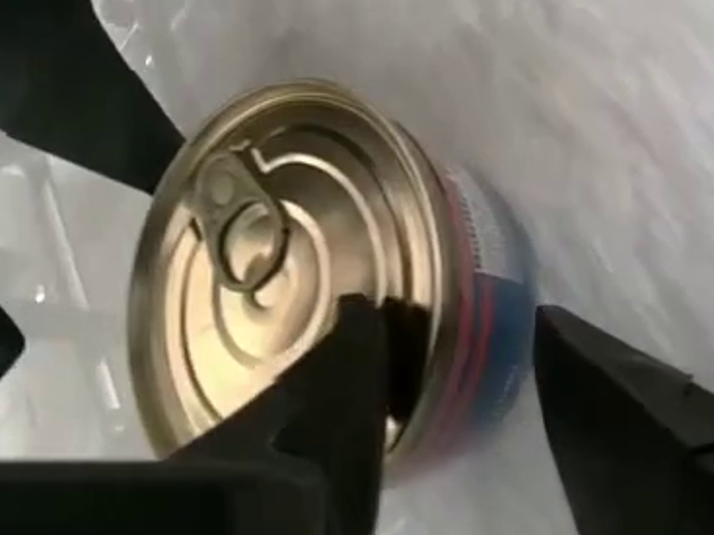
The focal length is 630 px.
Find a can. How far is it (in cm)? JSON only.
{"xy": [310, 211], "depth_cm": 12.1}
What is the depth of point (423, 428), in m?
0.104
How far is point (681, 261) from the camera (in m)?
0.121
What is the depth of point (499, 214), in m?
0.145
